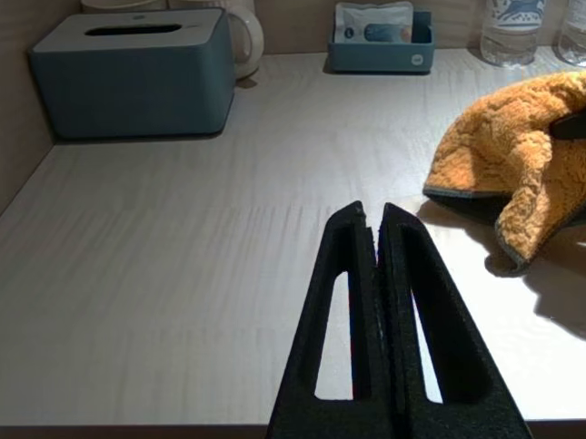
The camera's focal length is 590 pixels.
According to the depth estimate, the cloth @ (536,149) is 14.7 inches from the camera.
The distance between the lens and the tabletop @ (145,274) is 16.4 inches.
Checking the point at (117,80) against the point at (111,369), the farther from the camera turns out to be the point at (117,80).
